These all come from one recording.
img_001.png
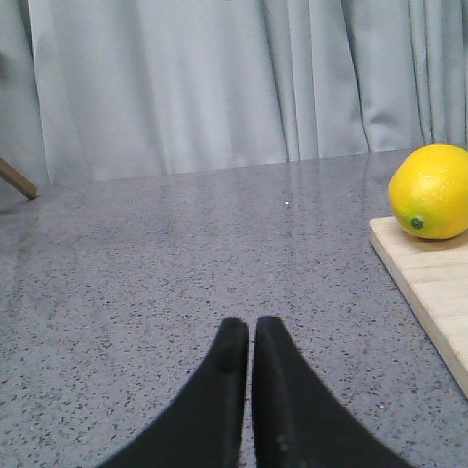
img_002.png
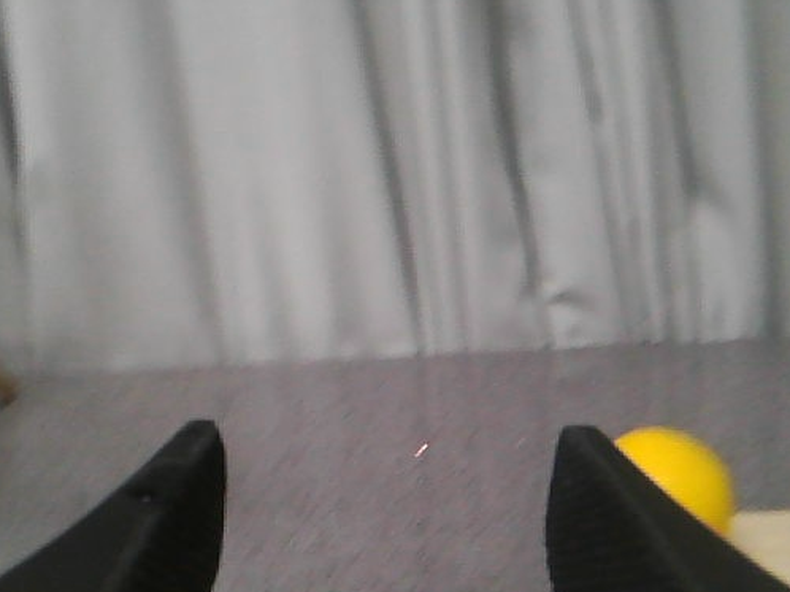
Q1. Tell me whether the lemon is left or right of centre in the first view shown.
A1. Right.

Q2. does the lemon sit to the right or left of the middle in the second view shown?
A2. Right.

